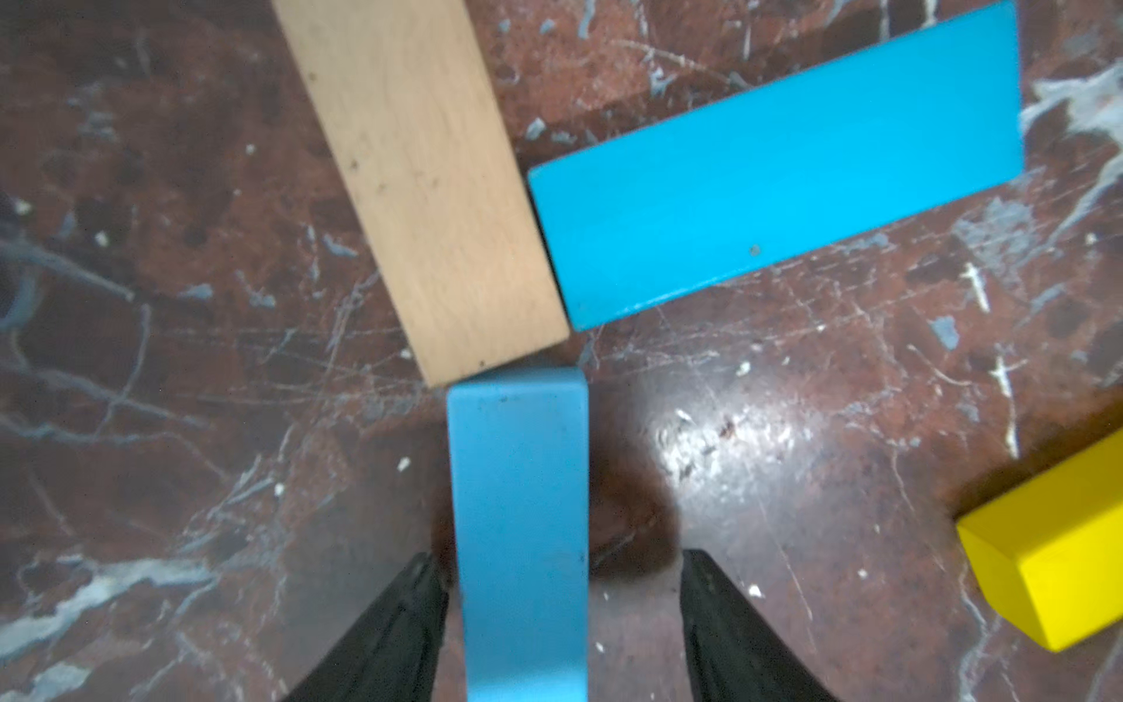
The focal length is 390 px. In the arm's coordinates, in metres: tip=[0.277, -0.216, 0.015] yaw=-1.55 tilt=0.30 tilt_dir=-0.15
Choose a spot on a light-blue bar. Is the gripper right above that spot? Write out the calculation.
Light-blue bar: pixel (519, 534)
Spot straight below the gripper: (559, 571)
Gap right in the picture ~ -0.009 m
Gap up in the picture ~ 0.015 m
Picture right, in the arm's axes = (cos(yaw), sin(yaw)) = (cos(-1.55), sin(-1.55)) = (0.021, -1.000)
Picture up, in the arm's axes = (-sin(yaw), cos(yaw)) = (1.000, 0.021)
Move = gap right * picture right + gap up * picture up = -0.009 * (0.021, -1.000) + 0.015 * (1.000, 0.021) = (0.015, 0.009) m
New position = tip + move = (0.277, -0.216) + (0.015, 0.009) = (0.292, -0.207) m
Length of the move = sqrt(0.015**2 + 0.009**2) = 0.017 m
Lined up (within 0.02 m)? 0.017 < 0.02, so yes
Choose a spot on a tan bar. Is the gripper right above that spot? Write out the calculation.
Tan bar: pixel (419, 183)
Spot straight below the gripper: (559, 571)
Gap right in the picture ~ -0.025 m
Gap up in the picture ~ 0.082 m
Picture right, in the arm's axes = (cos(yaw), sin(yaw)) = (cos(-1.55), sin(-1.55)) = (0.021, -1.000)
Picture up, in the arm's axes = (-sin(yaw), cos(yaw)) = (1.000, 0.021)
Move = gap right * picture right + gap up * picture up = -0.025 * (0.021, -1.000) + 0.082 * (1.000, 0.021) = (0.081, 0.027) m
New position = tip + move = (0.277, -0.216) + (0.081, 0.027) = (0.358, -0.189) m
Length of the move = sqrt(0.081**2 + 0.027**2) = 0.085 m
Lined up (within 0.02 m)? 0.085 >= 0.02, so no
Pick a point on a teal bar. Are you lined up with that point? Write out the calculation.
Teal bar: pixel (771, 170)
Spot straight below the gripper: (559, 571)
Gap right in the picture ~ 0.039 m
Gap up in the picture ~ 0.084 m
Picture right, in the arm's axes = (cos(yaw), sin(yaw)) = (cos(-1.55), sin(-1.55)) = (0.021, -1.000)
Picture up, in the arm's axes = (-sin(yaw), cos(yaw)) = (1.000, 0.021)
Move = gap right * picture right + gap up * picture up = 0.039 * (0.021, -1.000) + 0.084 * (1.000, 0.021) = (0.085, -0.037) m
New position = tip + move = (0.277, -0.216) + (0.085, -0.037) = (0.362, -0.253) m
Length of the move = sqrt(0.085**2 + (-0.037)**2) = 0.093 m
Lined up (within 0.02 m)? 0.093 >= 0.02, so no
